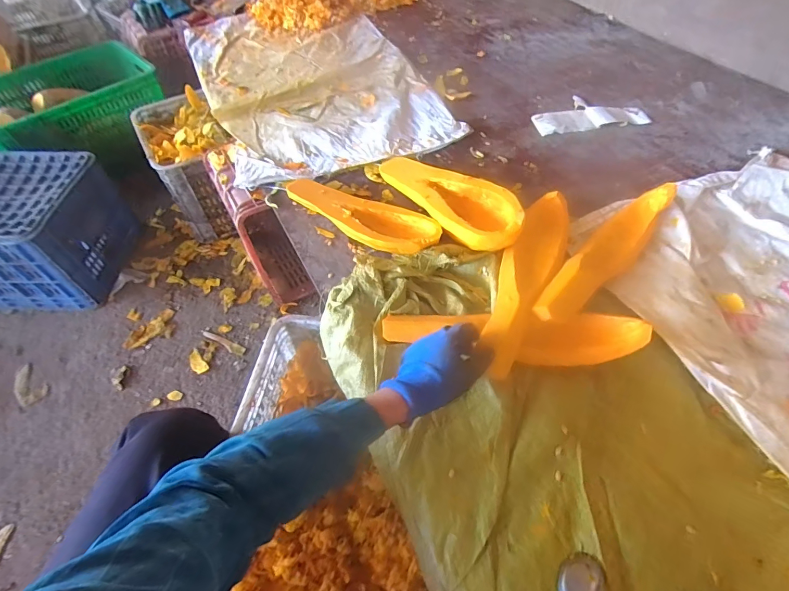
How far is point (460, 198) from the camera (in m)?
0.734
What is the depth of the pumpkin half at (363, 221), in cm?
78.6
